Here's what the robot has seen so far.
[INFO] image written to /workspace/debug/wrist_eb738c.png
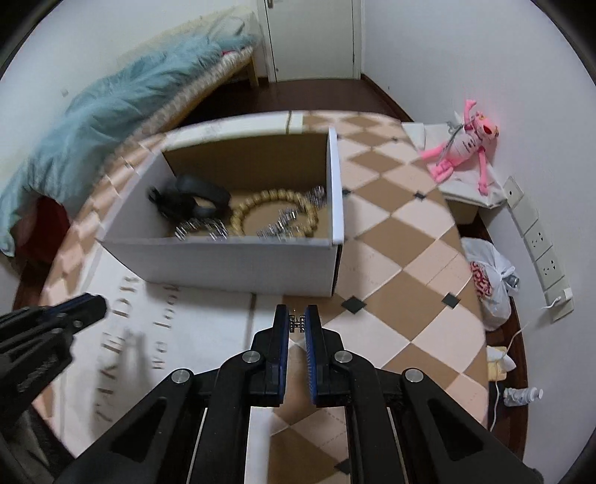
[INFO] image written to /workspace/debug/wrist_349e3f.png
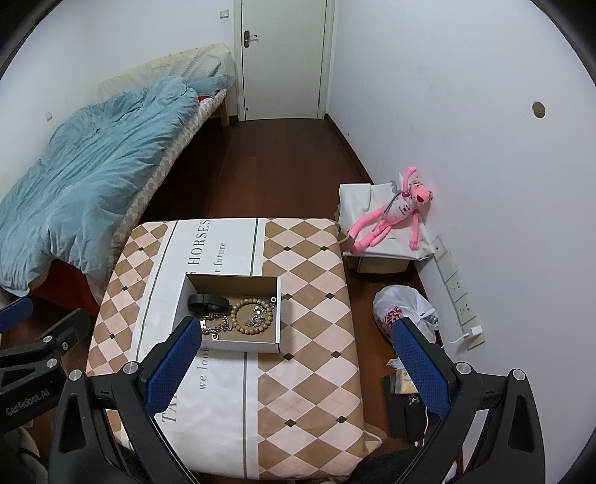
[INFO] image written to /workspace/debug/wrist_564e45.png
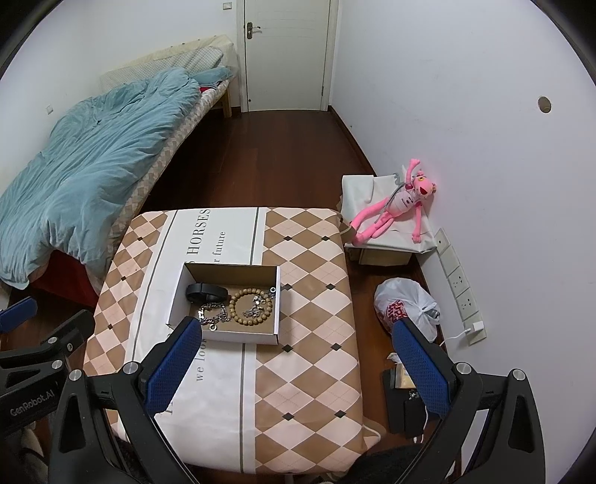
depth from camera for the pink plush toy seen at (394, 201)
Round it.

87 cm

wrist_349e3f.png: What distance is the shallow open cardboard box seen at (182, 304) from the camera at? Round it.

37 cm

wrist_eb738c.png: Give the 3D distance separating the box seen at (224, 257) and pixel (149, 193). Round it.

13 cm

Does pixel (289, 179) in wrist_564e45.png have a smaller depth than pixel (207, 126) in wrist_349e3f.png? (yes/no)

Yes

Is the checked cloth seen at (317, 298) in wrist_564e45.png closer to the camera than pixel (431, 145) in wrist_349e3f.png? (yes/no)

Yes

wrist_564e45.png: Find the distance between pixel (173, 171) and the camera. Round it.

143 cm

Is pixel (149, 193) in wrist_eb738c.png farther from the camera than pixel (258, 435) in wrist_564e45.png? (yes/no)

No

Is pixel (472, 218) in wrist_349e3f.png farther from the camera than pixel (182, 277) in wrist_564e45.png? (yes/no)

Yes

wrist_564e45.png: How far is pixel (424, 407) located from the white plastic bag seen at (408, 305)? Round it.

41 cm

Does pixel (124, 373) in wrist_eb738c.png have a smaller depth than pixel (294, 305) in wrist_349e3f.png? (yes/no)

Yes

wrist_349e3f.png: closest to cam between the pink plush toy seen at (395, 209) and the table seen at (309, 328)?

The table

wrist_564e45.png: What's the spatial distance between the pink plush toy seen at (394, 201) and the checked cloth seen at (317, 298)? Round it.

64 cm

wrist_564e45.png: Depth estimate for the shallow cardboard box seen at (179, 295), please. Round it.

36 cm

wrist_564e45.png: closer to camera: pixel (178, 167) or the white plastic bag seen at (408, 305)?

The white plastic bag seen at (408, 305)

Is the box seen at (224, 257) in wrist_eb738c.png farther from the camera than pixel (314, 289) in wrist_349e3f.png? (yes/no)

No

